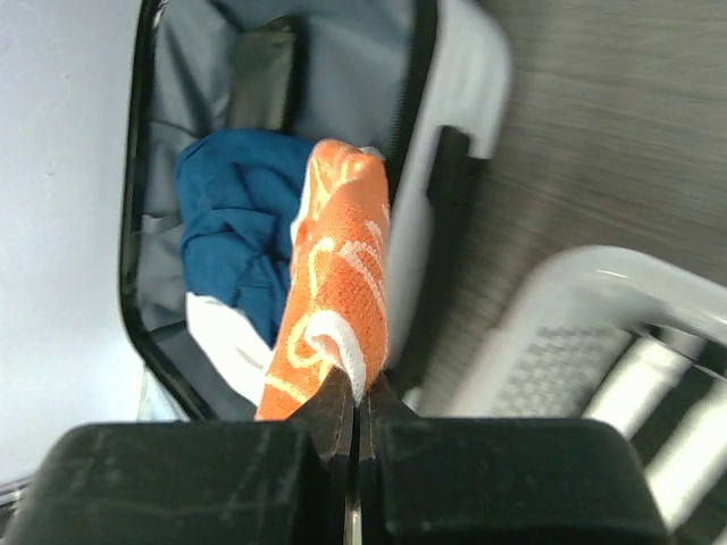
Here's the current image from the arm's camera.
Prompt: What is the depth value of the spot at pixel (6, 130)? Round it.
Response: It's 22 inches away.

Prompt: What's the camera depth reading for the spot at pixel (692, 66)? Round it.
Response: Somewhere near 9 inches.

Prompt: How far back from the lens is the spot at pixel (420, 135)? Round it.
Response: The camera is 9 inches from the spot at pixel (420, 135).

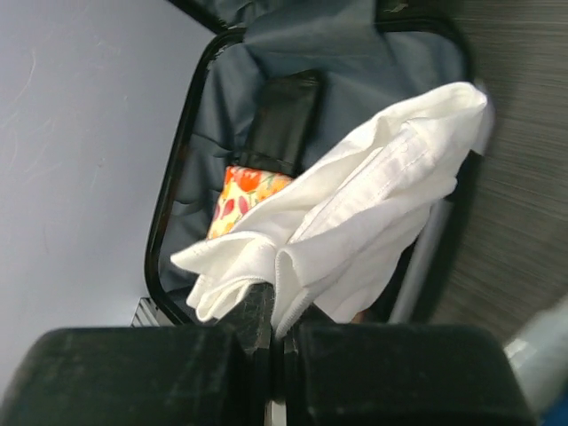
Prompt: What is the depth value of the spot at pixel (276, 151)? Round it.
Response: It's 19 inches away.

Prompt: What's the camera depth reading for the spot at pixel (48, 87)? Round it.
Response: Somewhere near 20 inches.

Prompt: How far back from the lens is the spot at pixel (280, 114)? Round it.
Response: The camera is 19 inches from the spot at pixel (280, 114).

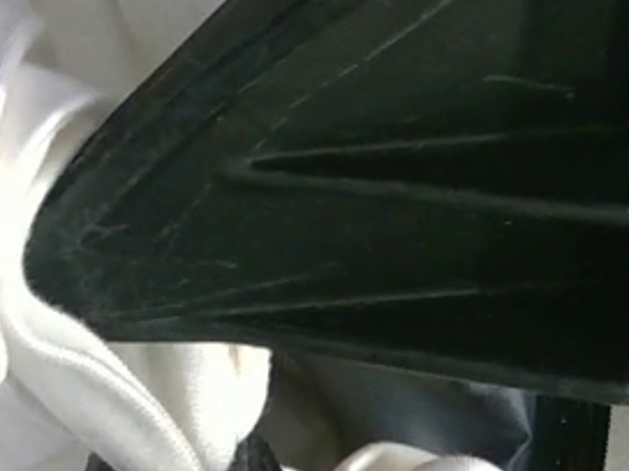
Prompt: What is the depth value of the spot at pixel (123, 442)? Round it.
Response: It's 5 inches away.

Prompt: What's the camera depth reading for the spot at pixel (308, 183)? Round it.
Response: Somewhere near 4 inches.

Prompt: How far back from the lens is the spot at pixel (239, 329)? Round it.
Response: The camera is 4 inches from the spot at pixel (239, 329).

